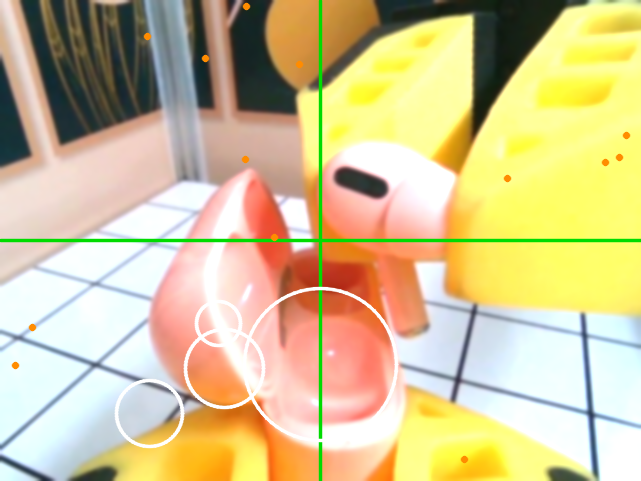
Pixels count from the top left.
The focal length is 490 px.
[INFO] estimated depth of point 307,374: 79 mm
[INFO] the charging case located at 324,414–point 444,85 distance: 66 mm
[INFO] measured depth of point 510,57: 122 mm
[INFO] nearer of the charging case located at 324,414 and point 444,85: The charging case located at 324,414
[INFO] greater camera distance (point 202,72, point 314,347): Point 202,72
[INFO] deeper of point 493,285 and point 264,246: Point 264,246
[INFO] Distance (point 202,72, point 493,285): 814 mm
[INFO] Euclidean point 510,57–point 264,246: 79 mm
